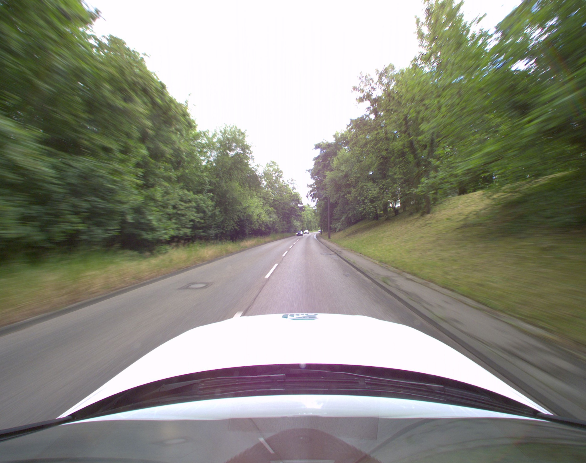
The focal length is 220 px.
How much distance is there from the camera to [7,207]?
4.02 m

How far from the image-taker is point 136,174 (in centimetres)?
781

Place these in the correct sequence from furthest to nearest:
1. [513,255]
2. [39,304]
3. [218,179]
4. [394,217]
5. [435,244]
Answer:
[394,217] → [218,179] → [435,244] → [513,255] → [39,304]

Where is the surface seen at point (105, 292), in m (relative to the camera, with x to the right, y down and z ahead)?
(-4.42, 1.41, 5.27)

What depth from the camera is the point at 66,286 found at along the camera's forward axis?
4.77m

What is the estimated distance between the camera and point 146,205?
365 inches

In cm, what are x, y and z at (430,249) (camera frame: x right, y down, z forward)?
(545, 69, 861)

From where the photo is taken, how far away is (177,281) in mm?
6942

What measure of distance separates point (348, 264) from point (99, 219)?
33.8ft

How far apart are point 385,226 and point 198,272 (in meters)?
16.5

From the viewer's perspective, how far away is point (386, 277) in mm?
6004

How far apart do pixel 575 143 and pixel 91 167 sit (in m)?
11.7

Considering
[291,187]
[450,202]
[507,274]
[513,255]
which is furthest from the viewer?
[291,187]

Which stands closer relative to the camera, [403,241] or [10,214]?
[10,214]

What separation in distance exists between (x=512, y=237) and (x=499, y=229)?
1433 millimetres

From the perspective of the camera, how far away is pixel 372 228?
74.9 ft

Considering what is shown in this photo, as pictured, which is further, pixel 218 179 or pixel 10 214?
pixel 218 179

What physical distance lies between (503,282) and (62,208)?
11210mm

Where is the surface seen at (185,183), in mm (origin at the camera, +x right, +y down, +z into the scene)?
(-7713, -3463, 15955)

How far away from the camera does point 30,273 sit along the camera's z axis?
4296mm

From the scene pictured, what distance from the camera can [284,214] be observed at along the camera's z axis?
61.6 m

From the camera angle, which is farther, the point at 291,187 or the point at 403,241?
the point at 291,187

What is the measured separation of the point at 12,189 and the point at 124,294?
342 centimetres
